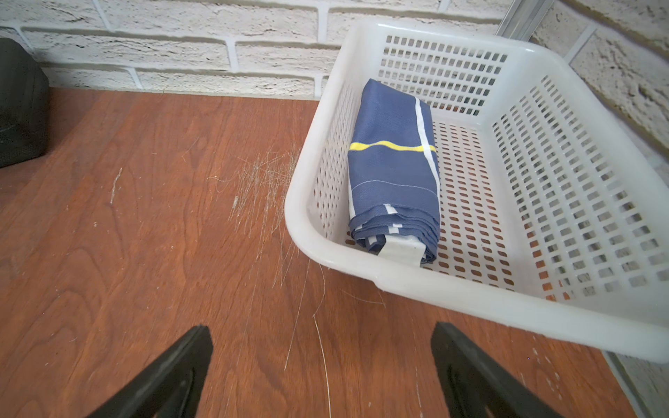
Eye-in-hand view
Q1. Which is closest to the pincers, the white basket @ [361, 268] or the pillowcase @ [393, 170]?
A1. white basket

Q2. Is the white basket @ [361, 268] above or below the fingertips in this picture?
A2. above

